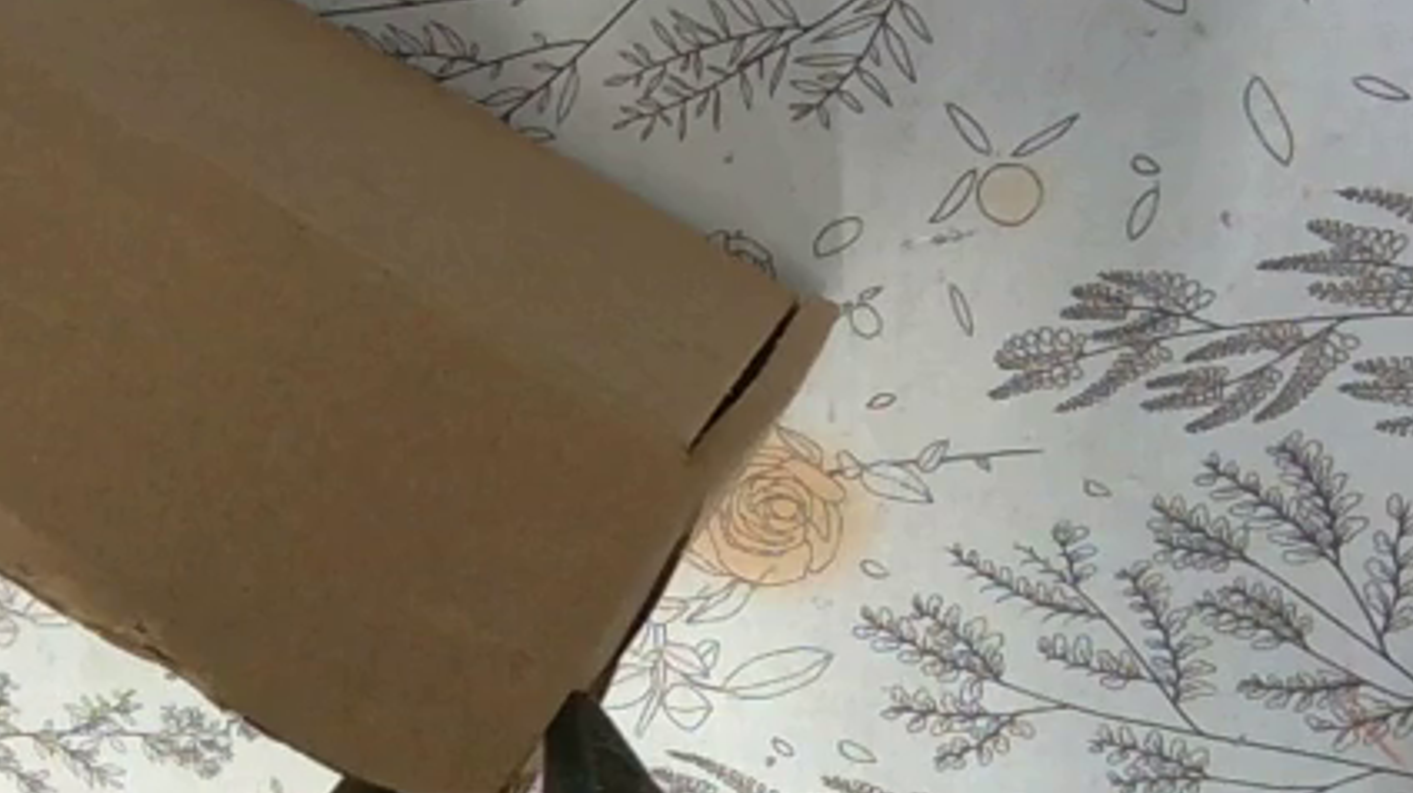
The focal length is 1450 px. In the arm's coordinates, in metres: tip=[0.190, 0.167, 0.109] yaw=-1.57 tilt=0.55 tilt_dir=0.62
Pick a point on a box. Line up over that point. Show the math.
Box: at (291, 364)
Going straight down, the gripper lands at: (719, 399)
Gap right in the picture ~ -0.020 m
Gap up in the picture ~ 0.038 m
Picture right, in the arm's axes = (cos(yaw), sin(yaw)) = (cos(-1.57), sin(-1.57)) = (0.001, -1.000)
Picture up, in the arm's axes = (-sin(yaw), cos(yaw)) = (1.000, 0.001)
Move = gap right * picture right + gap up * picture up = -0.020 * (0.001, -1.000) + 0.038 * (1.000, 0.001) = (0.038, 0.020) m
Target = tip + move = (0.190, 0.167) + (0.038, 0.020) = (0.228, 0.187) m
Distance to move = sqrt(0.038**2 + 0.020**2) = 0.043 m
Lined up before moving (within 0.02 m)? 0.043 >= 0.02, so no
